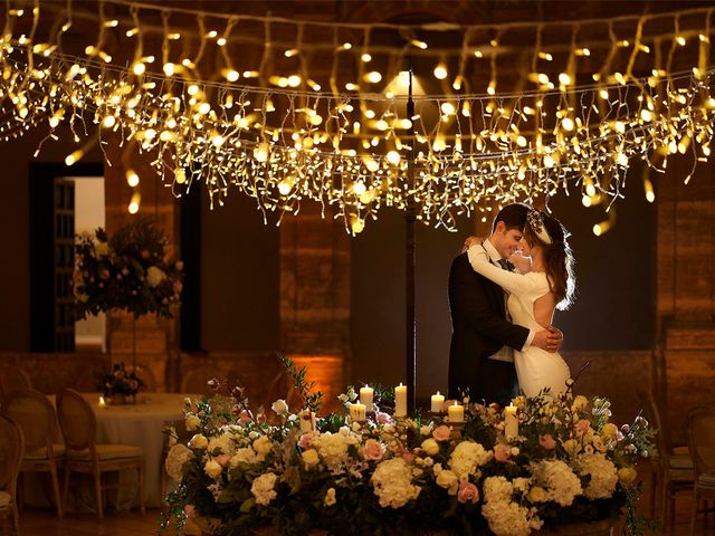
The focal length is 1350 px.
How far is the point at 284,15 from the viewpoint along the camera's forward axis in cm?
1262

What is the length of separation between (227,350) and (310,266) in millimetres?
1938

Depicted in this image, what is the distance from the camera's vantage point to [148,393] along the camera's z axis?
34.7ft

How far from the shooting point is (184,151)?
440 inches

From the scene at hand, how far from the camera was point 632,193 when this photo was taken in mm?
13320

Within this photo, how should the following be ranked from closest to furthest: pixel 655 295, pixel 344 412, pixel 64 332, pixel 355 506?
pixel 355 506
pixel 344 412
pixel 655 295
pixel 64 332

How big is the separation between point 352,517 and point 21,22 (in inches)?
367

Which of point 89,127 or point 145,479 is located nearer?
point 145,479

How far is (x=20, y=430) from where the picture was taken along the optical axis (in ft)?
23.5

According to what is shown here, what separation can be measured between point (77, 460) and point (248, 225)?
5.24m

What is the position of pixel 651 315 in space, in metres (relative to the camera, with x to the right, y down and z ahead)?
(2.81, 0.45, 12.90)

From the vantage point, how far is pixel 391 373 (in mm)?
13992

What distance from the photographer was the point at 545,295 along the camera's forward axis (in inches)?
248

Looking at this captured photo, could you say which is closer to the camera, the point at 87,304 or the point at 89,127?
the point at 87,304

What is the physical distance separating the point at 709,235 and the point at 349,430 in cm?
788

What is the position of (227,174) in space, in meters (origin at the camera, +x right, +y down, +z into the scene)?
(-1.26, -0.90, 13.10)

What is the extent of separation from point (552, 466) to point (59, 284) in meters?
10.6

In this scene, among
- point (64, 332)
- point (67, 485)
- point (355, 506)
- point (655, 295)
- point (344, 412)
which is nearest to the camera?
point (355, 506)

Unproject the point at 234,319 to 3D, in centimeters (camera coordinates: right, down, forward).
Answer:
(-129, 54, 1409)

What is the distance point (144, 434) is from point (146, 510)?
0.52 meters

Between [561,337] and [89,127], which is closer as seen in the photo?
[561,337]

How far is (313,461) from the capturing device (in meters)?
4.71

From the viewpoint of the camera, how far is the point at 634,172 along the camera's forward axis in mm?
13156
